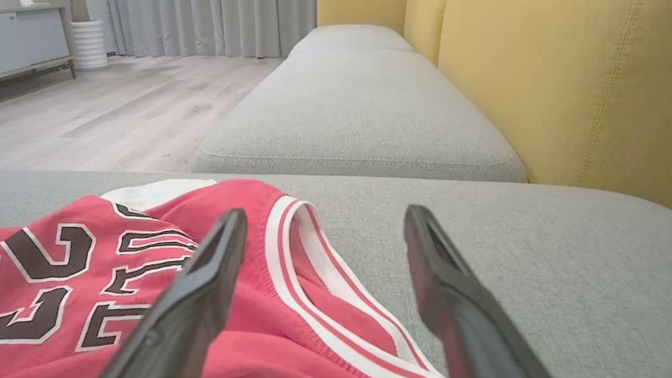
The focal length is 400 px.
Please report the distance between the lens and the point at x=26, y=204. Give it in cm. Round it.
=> 37cm
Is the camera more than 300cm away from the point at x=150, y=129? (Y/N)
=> N
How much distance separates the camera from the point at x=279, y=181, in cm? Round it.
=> 44cm
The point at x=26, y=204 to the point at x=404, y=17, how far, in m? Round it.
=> 2.63m
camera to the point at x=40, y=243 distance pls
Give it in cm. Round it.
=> 24cm
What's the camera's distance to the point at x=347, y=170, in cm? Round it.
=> 61cm
